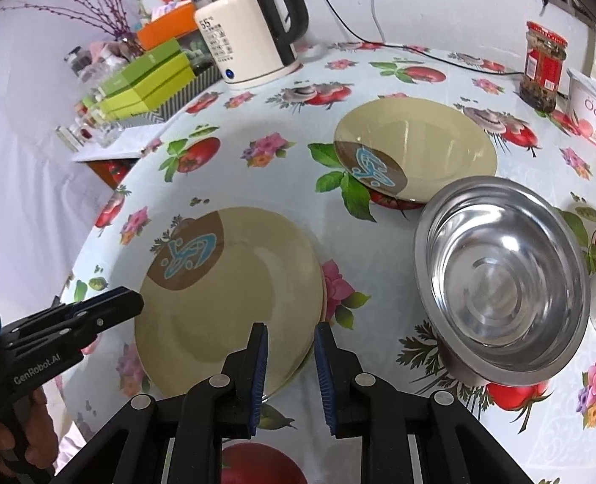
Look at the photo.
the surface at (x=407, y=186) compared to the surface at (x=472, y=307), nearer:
the surface at (x=472, y=307)
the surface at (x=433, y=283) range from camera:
13.0 centimetres
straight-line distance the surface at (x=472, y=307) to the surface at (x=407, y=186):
9.7 centimetres
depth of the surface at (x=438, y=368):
12.4 centimetres
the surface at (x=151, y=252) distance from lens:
23.9 centimetres
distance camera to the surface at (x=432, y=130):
21.3 centimetres
